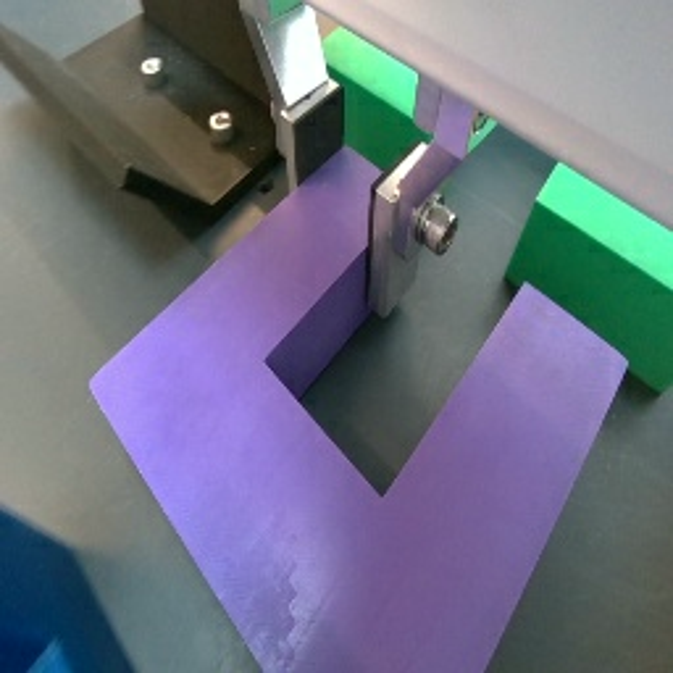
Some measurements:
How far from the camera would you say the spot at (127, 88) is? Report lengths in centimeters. 19.8 centimetres
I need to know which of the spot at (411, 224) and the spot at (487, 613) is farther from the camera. The spot at (411, 224)
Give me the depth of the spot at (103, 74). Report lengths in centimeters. 20.3 centimetres
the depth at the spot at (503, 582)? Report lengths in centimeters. 9.2 centimetres
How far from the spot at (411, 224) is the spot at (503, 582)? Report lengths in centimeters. 7.9 centimetres
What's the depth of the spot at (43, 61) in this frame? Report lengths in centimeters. 17.9 centimetres
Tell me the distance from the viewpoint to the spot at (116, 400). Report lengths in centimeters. 11.3 centimetres
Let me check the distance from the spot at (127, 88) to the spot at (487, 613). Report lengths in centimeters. 21.9 centimetres
